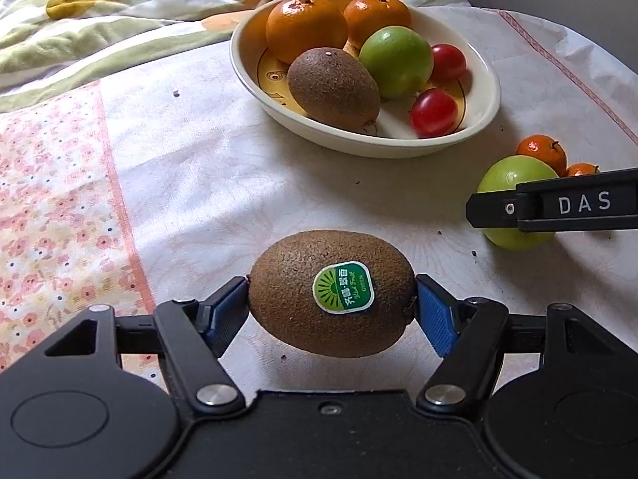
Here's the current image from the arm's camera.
Question: What's farther from the viewpoint: the green apple at 395,55 or the brown kiwi at 280,293?
A. the brown kiwi
B. the green apple
Answer: B.

Question: Measure the width of the brown kiwi at 280,293 from the image.
A. 10.5 cm
B. 5.8 cm
C. 33.5 cm
D. 18.7 cm
Answer: B.

